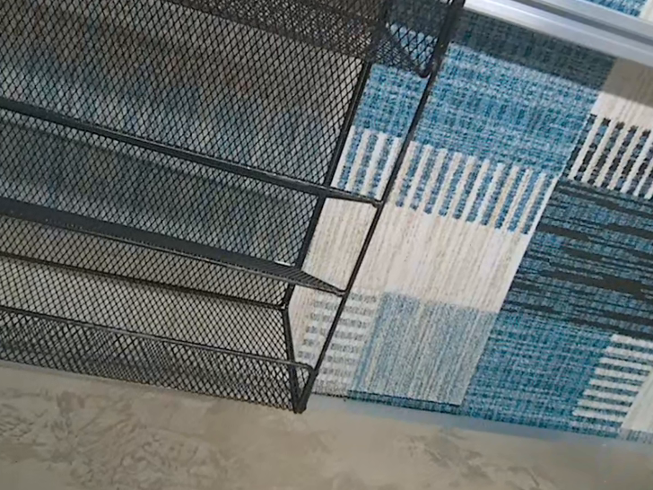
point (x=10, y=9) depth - 41.6cm
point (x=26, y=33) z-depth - 42.8cm
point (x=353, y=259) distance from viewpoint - 58.7cm
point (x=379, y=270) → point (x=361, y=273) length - 1.8cm
